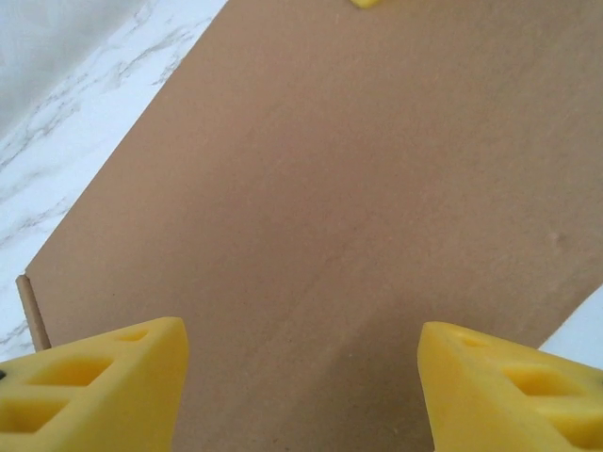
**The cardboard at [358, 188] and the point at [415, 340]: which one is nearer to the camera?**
the point at [415, 340]

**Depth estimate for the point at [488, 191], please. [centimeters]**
11.4 centimeters

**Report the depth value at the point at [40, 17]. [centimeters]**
39.5 centimeters

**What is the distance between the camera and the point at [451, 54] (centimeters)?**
12.9 centimeters

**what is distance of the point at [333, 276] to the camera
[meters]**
0.132 meters

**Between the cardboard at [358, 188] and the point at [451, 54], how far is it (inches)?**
2.3 inches

